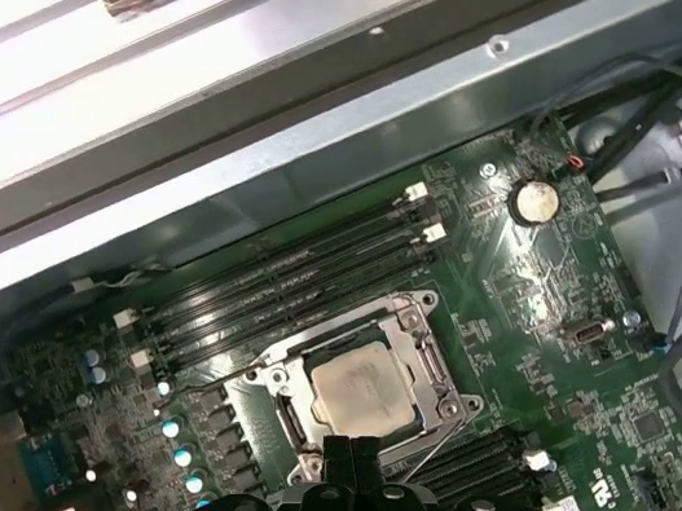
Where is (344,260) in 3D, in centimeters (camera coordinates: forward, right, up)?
(25.0, 0.2, -0.3)

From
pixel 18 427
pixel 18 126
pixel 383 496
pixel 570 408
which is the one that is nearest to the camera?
pixel 383 496

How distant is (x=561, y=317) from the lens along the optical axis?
25.4 cm

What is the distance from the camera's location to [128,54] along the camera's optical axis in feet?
0.911

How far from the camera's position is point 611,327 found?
0.799ft

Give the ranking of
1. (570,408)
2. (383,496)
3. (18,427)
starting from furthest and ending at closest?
(570,408), (18,427), (383,496)

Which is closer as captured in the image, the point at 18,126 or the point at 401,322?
the point at 401,322

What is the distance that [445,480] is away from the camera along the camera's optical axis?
0.247m

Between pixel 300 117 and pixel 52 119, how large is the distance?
234mm

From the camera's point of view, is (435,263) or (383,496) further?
(435,263)

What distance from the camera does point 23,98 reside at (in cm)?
27.6

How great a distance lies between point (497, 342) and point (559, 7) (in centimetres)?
17.7

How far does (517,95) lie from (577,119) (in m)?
0.094

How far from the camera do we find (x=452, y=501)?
24.6 cm

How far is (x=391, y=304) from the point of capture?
0.250 meters

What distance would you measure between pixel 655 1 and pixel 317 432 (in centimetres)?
20.6

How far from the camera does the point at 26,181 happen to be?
0.101m

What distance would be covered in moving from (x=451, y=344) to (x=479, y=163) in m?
0.090

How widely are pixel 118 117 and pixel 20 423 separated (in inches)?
6.39

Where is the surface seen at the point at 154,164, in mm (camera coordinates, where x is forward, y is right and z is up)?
(102, -38, 18)

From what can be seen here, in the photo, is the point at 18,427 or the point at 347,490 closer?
the point at 347,490

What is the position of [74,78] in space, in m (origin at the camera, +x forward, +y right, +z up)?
(0.277, -0.147, 0.098)

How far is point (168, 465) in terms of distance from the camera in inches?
9.72
